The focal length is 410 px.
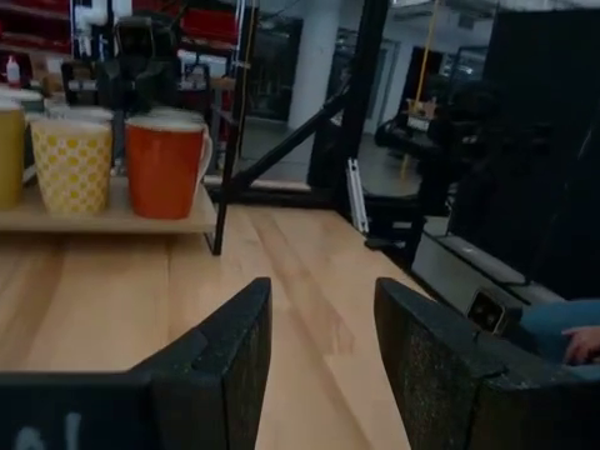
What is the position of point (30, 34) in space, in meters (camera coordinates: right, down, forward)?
(-2.135, -1.510, 3.156)

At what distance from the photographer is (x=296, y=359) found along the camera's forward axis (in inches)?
14.79

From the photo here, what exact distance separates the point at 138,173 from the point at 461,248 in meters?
3.208

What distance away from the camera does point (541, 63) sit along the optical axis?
2661 mm

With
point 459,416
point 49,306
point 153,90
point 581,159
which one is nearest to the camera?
point 459,416

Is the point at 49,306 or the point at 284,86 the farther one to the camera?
the point at 284,86

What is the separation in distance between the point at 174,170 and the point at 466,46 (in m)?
4.561

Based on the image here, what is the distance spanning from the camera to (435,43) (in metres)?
4.237

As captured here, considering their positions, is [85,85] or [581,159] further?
[581,159]

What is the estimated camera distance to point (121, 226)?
0.499 metres

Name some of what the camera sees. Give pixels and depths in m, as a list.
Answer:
- shelf (54, 224): 0.470 m

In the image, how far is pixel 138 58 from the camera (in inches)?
20.60

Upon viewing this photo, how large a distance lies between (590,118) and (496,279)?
1.148 m

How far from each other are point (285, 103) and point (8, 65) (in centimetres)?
263.8

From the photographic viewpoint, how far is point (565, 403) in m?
0.044

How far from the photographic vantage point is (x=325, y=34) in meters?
4.365

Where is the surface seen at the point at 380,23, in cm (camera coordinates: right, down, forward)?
(14.6, -36.6, 73.5)

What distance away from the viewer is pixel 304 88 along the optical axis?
4.551 meters
